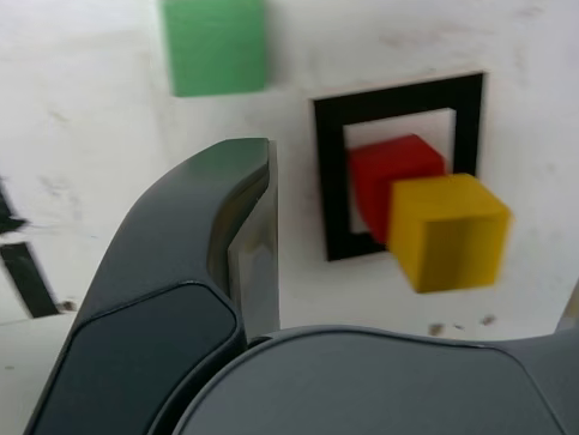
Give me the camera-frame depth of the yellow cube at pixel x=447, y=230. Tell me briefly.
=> It's 20.3 cm away.
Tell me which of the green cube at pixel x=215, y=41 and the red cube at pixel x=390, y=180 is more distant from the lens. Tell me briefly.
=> The red cube is deeper.
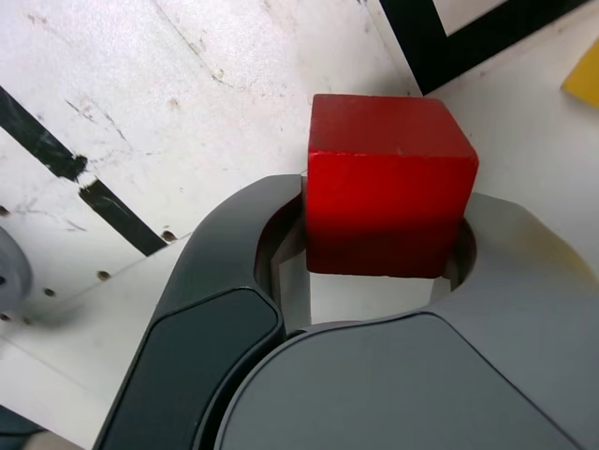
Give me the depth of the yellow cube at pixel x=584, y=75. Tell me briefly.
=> It's 15.2 cm away.
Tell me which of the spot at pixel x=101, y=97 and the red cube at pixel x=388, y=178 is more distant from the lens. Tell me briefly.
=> The spot at pixel x=101, y=97 is deeper.
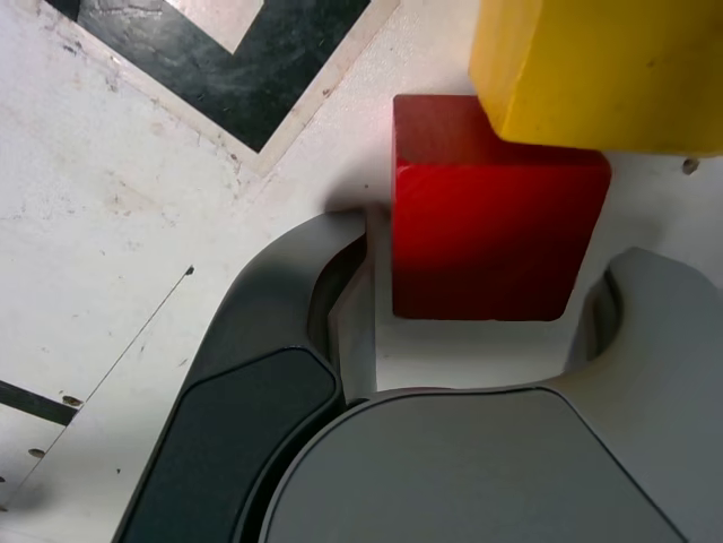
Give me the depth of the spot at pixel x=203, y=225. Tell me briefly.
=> It's 13.9 cm away.
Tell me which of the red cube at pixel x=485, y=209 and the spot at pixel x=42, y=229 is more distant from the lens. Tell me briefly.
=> The spot at pixel x=42, y=229 is deeper.
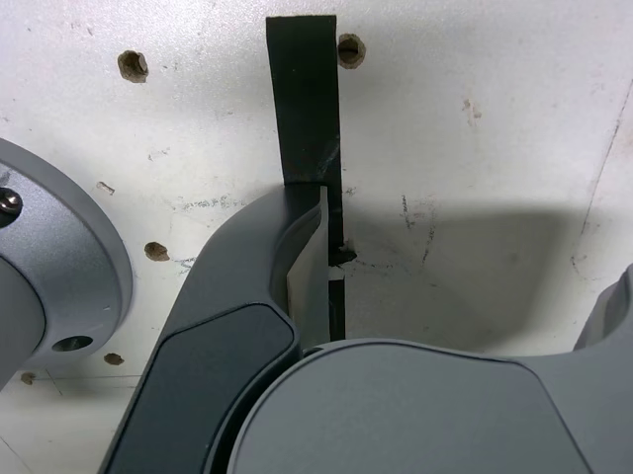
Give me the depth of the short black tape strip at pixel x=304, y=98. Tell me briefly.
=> It's 11.8 cm away.
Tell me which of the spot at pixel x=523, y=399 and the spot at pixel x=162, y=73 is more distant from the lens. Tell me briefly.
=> The spot at pixel x=162, y=73 is deeper.
